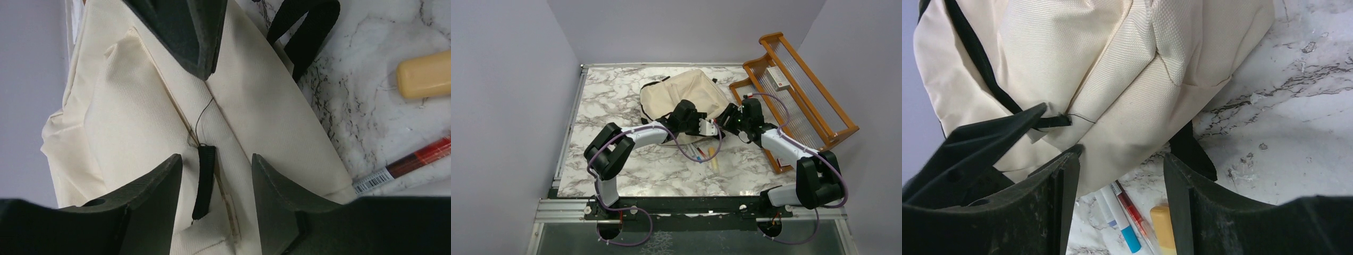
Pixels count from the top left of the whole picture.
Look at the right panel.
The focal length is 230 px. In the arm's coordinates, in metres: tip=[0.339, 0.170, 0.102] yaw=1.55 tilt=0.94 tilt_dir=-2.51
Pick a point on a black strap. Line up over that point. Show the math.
Black strap: at (1189, 148)
Spot straight below the gripper: (1144, 150)
Offset right in the image: about 0.011 m
Offset up in the image: about -0.008 m
Image right, in the arm's axes = (cos(yaw), sin(yaw)) = (cos(1.55), sin(1.55)) = (0.021, 1.000)
Image up, in the arm's axes = (-sin(yaw), cos(yaw)) = (-1.000, 0.021)
Move = offset right * image right + offset up * image up = 0.011 * (0.021, 1.000) + (-0.008) * (-1.000, 0.021) = (0.008, 0.011) m
Target = tip + move = (0.339, 0.170) + (0.008, 0.011) = (0.347, 0.181) m
Distance to move = sqrt(0.008^2 + 0.011^2) = 0.014 m
Lined up before the move (within 0.02 m)? 0.014 < 0.02, so yes
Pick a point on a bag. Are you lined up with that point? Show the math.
Bag: at (1088, 53)
Spot straight below the gripper: (1144, 150)
Offset right in the image: about -0.024 m
Offset up in the image: about 0.067 m
Image right, in the arm's axes = (cos(yaw), sin(yaw)) = (cos(1.55), sin(1.55)) = (0.021, 1.000)
Image up, in the arm's axes = (-sin(yaw), cos(yaw)) = (-1.000, 0.021)
Move = offset right * image right + offset up * image up = -0.024 * (0.021, 1.000) + 0.067 * (-1.000, 0.021) = (-0.068, -0.023) m
Target = tip + move = (0.339, 0.170) + (-0.068, -0.023) = (0.271, 0.147) m
Distance to move = sqrt((-0.068)^2 + (-0.023)^2) = 0.072 m
Lined up (within 0.02 m)? 0.072 >= 0.02, so no
